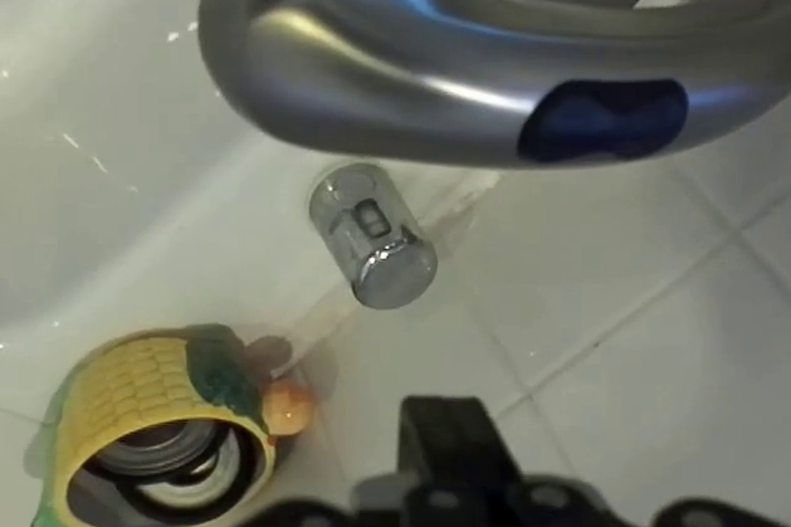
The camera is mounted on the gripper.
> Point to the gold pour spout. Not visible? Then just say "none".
none
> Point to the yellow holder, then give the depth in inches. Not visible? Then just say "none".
<130, 391>, 17.7 inches
